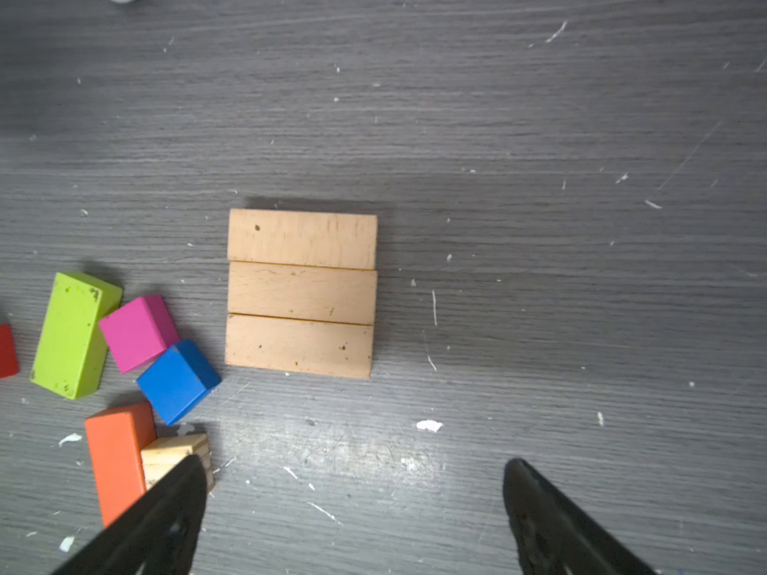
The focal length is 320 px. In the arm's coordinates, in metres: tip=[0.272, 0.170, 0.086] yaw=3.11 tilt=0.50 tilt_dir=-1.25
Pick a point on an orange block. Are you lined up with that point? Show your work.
Orange block: pixel (120, 428)
Where the gripper would land: (381, 391)
Gap right in the picture ~ -0.140 m
Gap up in the picture ~ -0.020 m
Picture right, in the arm's axes = (cos(yaw), sin(yaw)) = (cos(3.11), sin(3.11)) = (-1.000, 0.032)
Picture up, in the arm's axes = (-sin(yaw), cos(yaw)) = (-0.032, -1.000)
Move = gap right * picture right + gap up * picture up = -0.140 * (-1.000, 0.032) + (-0.020) * (-0.032, -1.000) = (0.141, 0.016) m
Target = tip + move = (0.272, 0.170) + (0.141, 0.016) = (0.413, 0.186) m
Length of the move = sqrt(0.141**2 + 0.016**2) = 0.142 m
Lined up (within 0.02 m)? 0.142 >= 0.02, so no
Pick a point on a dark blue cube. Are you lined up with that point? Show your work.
Dark blue cube: pixel (180, 378)
Where the gripper would land: (381, 391)
Gap right in the picture ~ -0.103 m
Gap up in the picture ~ 0.007 m
Picture right, in the arm's axes = (cos(yaw), sin(yaw)) = (cos(3.11), sin(3.11)) = (-1.000, 0.032)
Picture up, in the arm's axes = (-sin(yaw), cos(yaw)) = (-0.032, -1.000)
Move = gap right * picture right + gap up * picture up = -0.103 * (-1.000, 0.032) + 0.007 * (-0.032, -1.000) = (0.103, -0.010) m
Target = tip + move = (0.272, 0.170) + (0.103, -0.010) = (0.375, 0.160) m
Length of the move = sqrt(0.103**2 + (-0.010)**2) = 0.103 m
Lined up (within 0.02 m)? 0.103 >= 0.02, so no
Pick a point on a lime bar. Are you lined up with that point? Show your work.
Lime bar: pixel (68, 364)
Where the gripper would land: (381, 391)
Gap right in the picture ~ -0.172 m
Gap up in the picture ~ 0.012 m
Picture right, in the arm's axes = (cos(yaw), sin(yaw)) = (cos(3.11), sin(3.11)) = (-1.000, 0.032)
Picture up, in the arm's axes = (-sin(yaw), cos(yaw)) = (-0.032, -1.000)
Move = gap right * picture right + gap up * picture up = -0.172 * (-1.000, 0.032) + 0.012 * (-0.032, -1.000) = (0.172, -0.018) m
Target = tip + move = (0.272, 0.170) + (0.172, -0.018) = (0.444, 0.152) m
Length of the move = sqrt(0.172**2 + (-0.018)**2) = 0.173 m
Lined up (within 0.02 m)? 0.173 >= 0.02, so no
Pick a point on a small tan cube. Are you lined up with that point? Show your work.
Small tan cube: pixel (168, 450)
Where the gripper would land: (381, 391)
Gap right in the picture ~ -0.113 m
Gap up in the picture ~ -0.031 m
Picture right, in the arm's axes = (cos(yaw), sin(yaw)) = (cos(3.11), sin(3.11)) = (-1.000, 0.032)
Picture up, in the arm's axes = (-sin(yaw), cos(yaw)) = (-0.032, -1.000)
Move = gap right * picture right + gap up * picture up = -0.113 * (-1.000, 0.032) + (-0.031) * (-0.032, -1.000) = (0.114, 0.027) m
Target = tip + move = (0.272, 0.170) + (0.114, 0.027) = (0.386, 0.197) m
Length of the move = sqrt(0.114**2 + 0.027**2) = 0.117 m
Lined up (within 0.02 m)? 0.117 >= 0.02, so no
